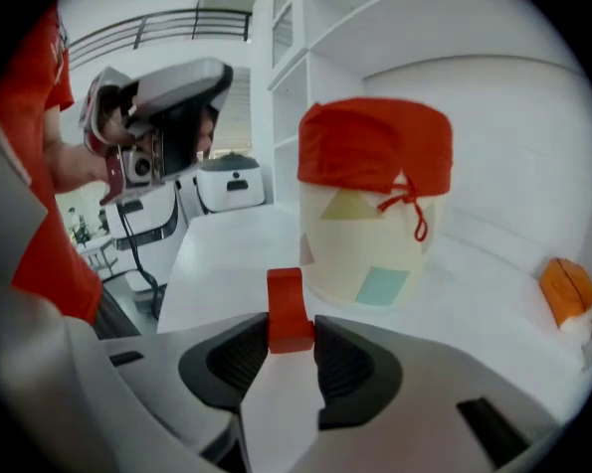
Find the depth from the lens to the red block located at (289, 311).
10.6 centimeters
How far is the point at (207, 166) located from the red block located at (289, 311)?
115.7 centimeters
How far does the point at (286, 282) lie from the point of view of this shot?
11.5 centimeters
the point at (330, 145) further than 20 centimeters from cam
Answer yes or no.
No
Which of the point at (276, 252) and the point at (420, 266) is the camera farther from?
The point at (276, 252)
